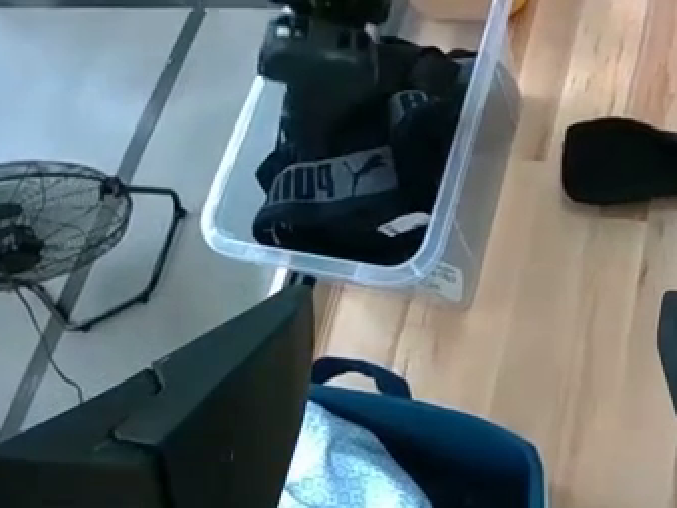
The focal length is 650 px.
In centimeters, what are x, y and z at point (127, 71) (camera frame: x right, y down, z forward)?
(-70.1, -61.8, 227.2)

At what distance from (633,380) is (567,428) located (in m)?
0.06

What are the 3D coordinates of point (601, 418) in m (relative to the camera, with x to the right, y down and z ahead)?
(0.190, 0.120, 0.456)

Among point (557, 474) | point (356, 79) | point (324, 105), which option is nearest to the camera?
point (356, 79)

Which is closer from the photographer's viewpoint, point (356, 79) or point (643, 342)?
point (356, 79)

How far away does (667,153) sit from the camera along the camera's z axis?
47.9cm

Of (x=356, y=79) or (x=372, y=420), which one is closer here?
(x=356, y=79)

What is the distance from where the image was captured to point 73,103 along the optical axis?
2.33 meters

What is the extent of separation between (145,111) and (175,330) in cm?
77.8

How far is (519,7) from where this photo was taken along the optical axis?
0.60m

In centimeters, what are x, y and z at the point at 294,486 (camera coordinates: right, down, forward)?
(-2.5, 13.9, 40.3)

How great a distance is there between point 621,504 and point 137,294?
1.61 metres

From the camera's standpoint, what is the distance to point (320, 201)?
45.4 cm

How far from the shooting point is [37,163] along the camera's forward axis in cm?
150.8

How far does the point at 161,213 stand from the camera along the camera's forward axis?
1.94 m

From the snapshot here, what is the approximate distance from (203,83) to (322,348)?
65.37 inches

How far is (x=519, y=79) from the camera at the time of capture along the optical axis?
1.924ft

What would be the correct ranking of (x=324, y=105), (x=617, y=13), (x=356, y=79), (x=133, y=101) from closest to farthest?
(x=356, y=79)
(x=324, y=105)
(x=617, y=13)
(x=133, y=101)

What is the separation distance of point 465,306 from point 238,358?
465mm

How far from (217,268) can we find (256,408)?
172.2cm

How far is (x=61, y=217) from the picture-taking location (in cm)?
163.1

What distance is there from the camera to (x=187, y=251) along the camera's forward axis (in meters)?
1.85

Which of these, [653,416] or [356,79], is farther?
[653,416]
